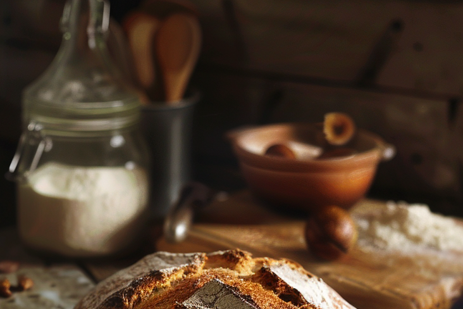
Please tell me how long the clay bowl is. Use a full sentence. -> The estimate for the length of the clay bowl is 0.161 m.
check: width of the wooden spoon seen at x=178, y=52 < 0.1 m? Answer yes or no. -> yes
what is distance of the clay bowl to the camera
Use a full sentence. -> The z-distance from the camera to the clay bowl is 1.046 m.
